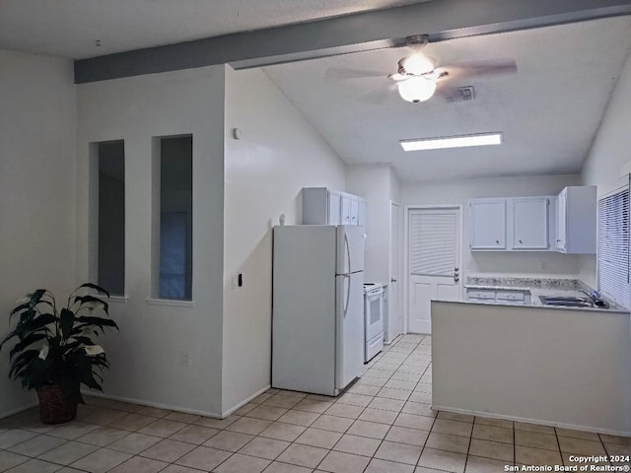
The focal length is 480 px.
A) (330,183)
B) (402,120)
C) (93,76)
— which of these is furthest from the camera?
(330,183)

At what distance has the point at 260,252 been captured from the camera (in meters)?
4.35

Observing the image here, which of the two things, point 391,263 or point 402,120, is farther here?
point 391,263

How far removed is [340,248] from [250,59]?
1781 mm

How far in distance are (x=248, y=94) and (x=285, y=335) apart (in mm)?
2205

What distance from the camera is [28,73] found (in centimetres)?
392

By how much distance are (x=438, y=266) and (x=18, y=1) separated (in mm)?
5745

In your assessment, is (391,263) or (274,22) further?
(391,263)

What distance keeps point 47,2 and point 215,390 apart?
9.59ft

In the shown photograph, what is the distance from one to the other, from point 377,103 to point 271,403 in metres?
2.99

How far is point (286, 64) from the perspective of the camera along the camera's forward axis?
4184 millimetres

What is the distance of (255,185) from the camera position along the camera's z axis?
4223mm

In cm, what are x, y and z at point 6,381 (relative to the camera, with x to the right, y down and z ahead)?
(-245, 115, 378)

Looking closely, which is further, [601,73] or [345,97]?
[345,97]

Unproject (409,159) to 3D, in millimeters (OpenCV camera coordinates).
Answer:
(1218, -1001, 6176)

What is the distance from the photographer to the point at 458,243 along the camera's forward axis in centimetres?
685

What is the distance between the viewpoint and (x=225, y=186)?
3773 millimetres

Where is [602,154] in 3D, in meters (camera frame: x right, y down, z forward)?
(2.74, -0.78, 4.54)

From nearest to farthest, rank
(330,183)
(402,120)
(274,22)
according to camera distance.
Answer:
(274,22) → (402,120) → (330,183)

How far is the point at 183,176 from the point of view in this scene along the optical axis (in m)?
5.20

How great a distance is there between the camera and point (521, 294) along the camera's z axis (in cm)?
612

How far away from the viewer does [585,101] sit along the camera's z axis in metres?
4.27

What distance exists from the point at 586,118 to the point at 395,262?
3.07 meters
